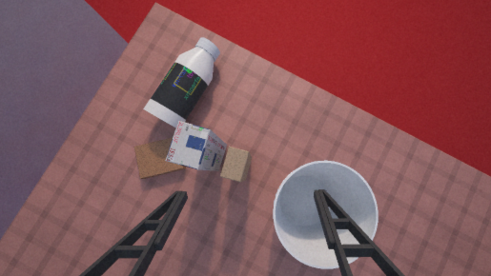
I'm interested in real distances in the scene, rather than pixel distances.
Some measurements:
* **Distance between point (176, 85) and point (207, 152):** 10.6 cm
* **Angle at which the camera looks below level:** 80°
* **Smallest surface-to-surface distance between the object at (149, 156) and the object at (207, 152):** 1.6 cm
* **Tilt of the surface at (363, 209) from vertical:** 6°
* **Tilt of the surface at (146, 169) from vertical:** 90°
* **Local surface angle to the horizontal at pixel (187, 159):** 0°
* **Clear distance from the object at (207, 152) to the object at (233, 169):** 1.7 cm
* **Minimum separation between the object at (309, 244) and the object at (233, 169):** 3.7 cm
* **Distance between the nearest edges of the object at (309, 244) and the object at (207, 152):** 7.4 cm
